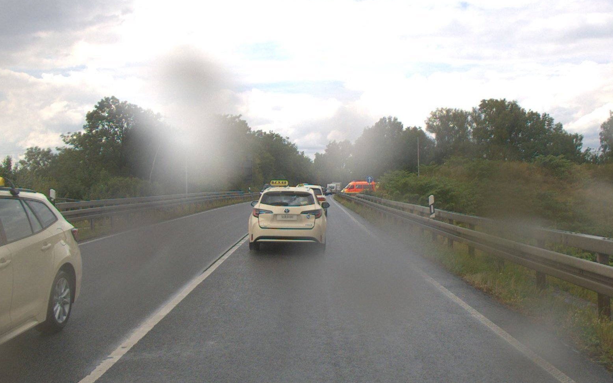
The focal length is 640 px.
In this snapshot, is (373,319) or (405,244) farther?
(405,244)

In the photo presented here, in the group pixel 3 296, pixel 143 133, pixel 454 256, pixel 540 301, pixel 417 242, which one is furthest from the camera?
pixel 143 133

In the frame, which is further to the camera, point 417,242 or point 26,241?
point 417,242

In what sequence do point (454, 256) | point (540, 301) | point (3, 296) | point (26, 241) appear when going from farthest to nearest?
point (454, 256) > point (540, 301) > point (26, 241) > point (3, 296)

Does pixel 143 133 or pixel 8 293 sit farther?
pixel 143 133

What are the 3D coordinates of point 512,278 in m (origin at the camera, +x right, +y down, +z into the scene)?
(3.19, 1.30, 9.84)

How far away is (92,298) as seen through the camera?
7.40m

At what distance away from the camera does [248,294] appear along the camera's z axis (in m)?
8.86

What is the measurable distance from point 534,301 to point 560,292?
42.2 inches

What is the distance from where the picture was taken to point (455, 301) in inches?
338

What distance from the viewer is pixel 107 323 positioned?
694cm

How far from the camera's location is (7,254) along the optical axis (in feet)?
17.4

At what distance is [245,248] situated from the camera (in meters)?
14.9

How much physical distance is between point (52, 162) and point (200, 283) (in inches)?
2742

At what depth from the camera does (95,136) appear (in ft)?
256

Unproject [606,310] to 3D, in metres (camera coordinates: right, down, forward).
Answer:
(3.45, 1.30, 7.29)

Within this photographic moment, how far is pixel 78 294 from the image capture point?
6899 millimetres

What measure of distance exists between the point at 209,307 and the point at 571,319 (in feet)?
13.9

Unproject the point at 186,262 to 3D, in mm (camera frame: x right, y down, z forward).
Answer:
(-2350, 1314, 12460)

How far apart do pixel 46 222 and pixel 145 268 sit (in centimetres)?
512

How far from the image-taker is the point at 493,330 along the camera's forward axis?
22.1ft

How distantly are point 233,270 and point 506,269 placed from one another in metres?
4.59

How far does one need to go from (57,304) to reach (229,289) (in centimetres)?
320
